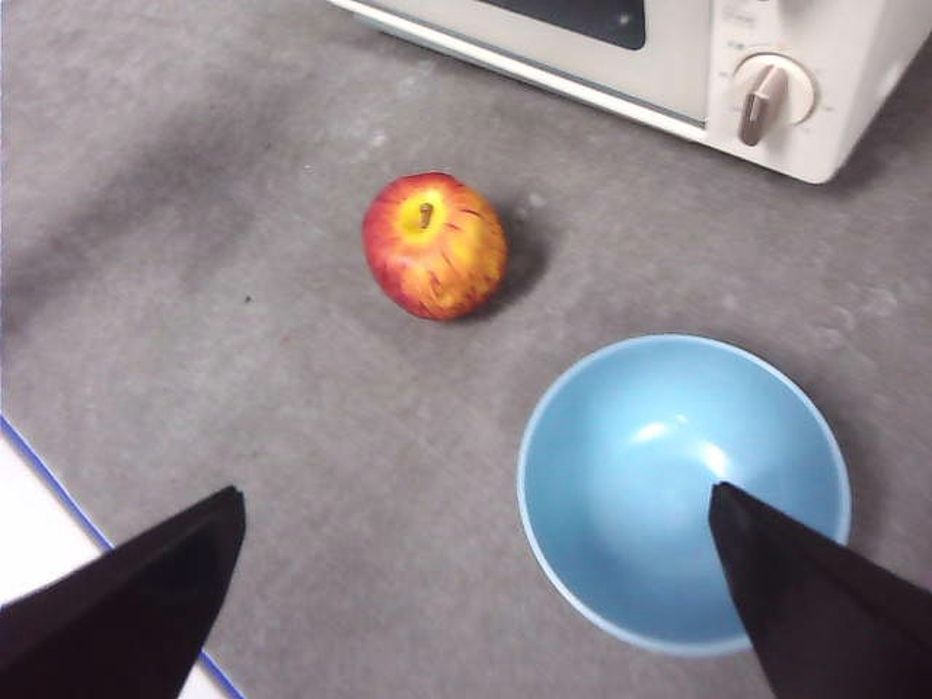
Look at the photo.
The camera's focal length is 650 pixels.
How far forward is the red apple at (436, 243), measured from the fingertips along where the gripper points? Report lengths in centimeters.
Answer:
21.1 cm
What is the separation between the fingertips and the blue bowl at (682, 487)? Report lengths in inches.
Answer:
7.9 in
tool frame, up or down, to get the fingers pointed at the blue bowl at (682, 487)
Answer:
Down
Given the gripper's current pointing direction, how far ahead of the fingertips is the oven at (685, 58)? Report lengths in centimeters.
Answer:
23.2 cm
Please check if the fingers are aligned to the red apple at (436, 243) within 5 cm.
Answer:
Yes
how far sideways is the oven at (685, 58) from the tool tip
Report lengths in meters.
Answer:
Right 0.096 m
